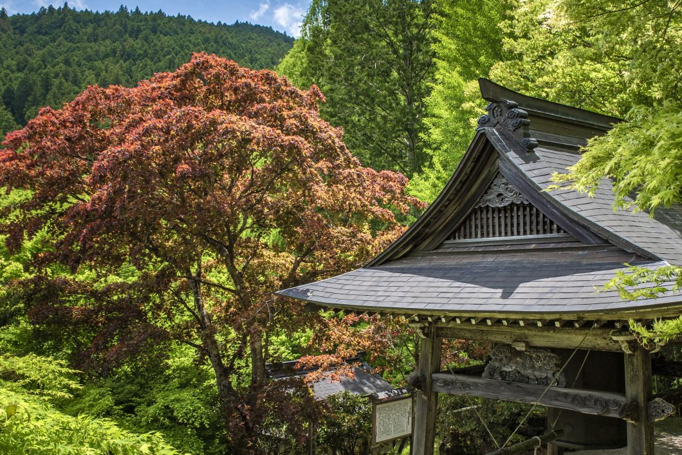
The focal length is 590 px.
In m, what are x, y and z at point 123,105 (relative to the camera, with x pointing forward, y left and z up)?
(8.61, 3.01, 1.70)

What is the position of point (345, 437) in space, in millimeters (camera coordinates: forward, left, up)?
(9097, -85, -3303)

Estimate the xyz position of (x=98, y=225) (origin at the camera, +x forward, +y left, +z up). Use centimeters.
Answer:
(722, 284, 1)

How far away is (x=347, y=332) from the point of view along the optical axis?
7.86 meters

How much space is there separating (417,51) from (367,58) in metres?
1.73

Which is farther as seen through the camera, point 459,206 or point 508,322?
point 459,206

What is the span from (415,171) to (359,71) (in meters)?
4.16

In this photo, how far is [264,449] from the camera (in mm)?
8254

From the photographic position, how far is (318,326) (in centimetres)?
801

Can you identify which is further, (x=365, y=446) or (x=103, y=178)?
(x=365, y=446)

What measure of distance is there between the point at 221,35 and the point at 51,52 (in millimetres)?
16601

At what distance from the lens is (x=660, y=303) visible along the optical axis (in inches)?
137

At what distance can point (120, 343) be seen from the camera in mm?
7375

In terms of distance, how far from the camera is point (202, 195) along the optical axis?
8017 millimetres

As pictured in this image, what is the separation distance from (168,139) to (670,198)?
241 inches

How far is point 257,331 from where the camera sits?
757 centimetres

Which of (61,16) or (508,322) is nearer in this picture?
(508,322)

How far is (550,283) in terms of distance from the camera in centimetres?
447

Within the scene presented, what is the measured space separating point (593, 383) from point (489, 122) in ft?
8.91

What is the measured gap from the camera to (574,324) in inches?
167

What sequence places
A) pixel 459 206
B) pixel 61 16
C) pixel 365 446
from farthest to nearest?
pixel 61 16 → pixel 365 446 → pixel 459 206

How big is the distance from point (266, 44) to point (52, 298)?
49.3 m

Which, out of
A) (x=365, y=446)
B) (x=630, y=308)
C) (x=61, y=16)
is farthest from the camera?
(x=61, y=16)
